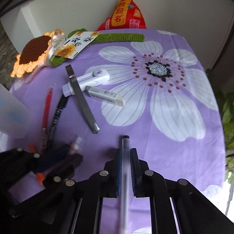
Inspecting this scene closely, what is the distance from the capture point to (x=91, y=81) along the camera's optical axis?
0.164 m

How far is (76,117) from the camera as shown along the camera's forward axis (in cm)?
15.7

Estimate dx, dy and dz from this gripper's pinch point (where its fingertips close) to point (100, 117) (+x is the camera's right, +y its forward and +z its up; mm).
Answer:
(-33, 25, 43)

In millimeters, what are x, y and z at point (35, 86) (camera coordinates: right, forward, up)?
(-202, 213, 79)

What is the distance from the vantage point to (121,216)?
0.092 meters

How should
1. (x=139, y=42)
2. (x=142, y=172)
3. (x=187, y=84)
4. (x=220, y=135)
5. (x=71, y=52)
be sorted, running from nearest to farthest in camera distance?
(x=142, y=172)
(x=220, y=135)
(x=187, y=84)
(x=71, y=52)
(x=139, y=42)

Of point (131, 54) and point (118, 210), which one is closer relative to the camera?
point (118, 210)

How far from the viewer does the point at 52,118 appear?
0.163m

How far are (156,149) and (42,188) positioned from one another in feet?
0.589

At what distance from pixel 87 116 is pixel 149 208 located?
0.141 m

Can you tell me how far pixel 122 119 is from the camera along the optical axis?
146 mm

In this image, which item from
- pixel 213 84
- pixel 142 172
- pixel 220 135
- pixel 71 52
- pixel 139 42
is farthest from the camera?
pixel 213 84

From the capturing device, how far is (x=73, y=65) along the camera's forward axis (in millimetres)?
214

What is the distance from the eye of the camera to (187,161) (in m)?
0.110

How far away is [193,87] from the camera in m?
0.154

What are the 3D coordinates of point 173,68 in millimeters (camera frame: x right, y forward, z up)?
(106, 176, 94)

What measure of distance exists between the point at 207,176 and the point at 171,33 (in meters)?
0.387

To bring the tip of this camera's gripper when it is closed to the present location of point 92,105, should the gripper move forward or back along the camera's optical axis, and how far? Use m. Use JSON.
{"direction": "forward", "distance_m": 0.036}

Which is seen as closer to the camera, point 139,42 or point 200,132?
point 200,132

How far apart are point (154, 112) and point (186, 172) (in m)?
0.091

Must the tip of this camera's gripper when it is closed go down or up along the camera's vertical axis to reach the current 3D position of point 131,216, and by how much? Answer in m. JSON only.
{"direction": "down", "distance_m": 0.073}

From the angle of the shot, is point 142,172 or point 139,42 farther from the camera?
point 139,42

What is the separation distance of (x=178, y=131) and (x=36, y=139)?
0.222 metres

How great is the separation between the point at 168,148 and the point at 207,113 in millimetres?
91

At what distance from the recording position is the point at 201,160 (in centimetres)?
10.6

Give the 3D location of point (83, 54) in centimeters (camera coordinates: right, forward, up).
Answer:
(-8.3, 22.8, 15.0)

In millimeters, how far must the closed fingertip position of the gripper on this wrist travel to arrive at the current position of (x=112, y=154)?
17
